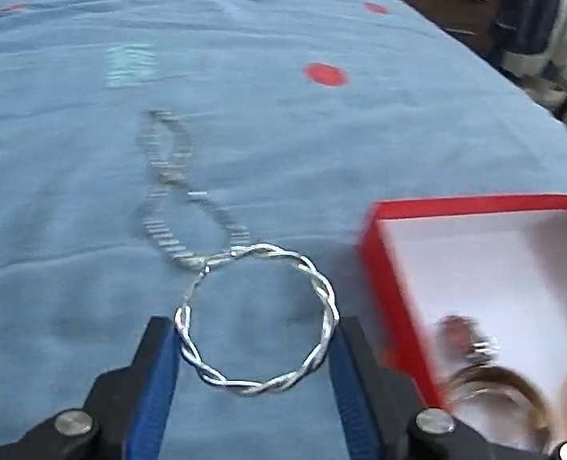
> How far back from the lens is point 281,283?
Its depth is about 284 mm.
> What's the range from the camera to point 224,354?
Looks like 244 mm.
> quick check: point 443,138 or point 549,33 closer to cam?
Looks like point 443,138.
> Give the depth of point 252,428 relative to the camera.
Roughly 218 mm from the viewpoint.
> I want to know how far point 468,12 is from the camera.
1667 mm from the camera.
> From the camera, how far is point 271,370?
Its depth is about 242 mm.
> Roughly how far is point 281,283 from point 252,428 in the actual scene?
Estimated: 92 mm.
